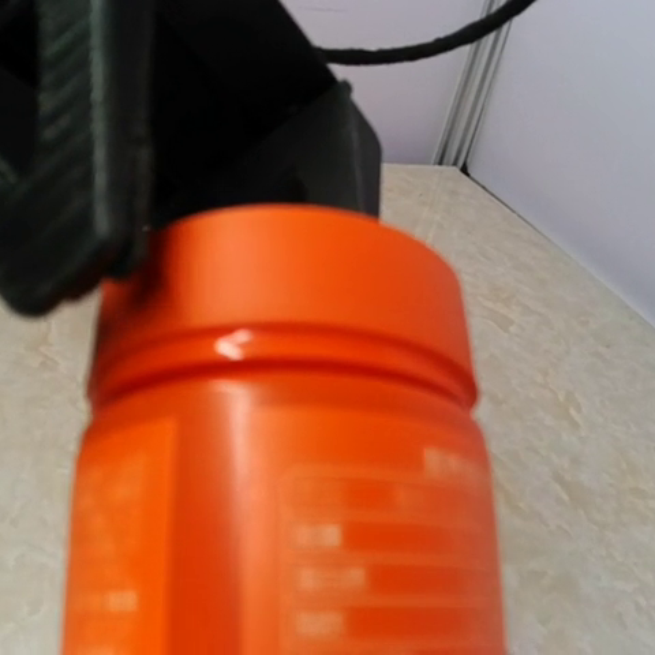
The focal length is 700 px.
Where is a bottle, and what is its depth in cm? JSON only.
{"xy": [283, 490], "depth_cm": 6.1}
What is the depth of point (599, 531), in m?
0.418
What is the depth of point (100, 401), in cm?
7.6
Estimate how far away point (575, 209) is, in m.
0.793
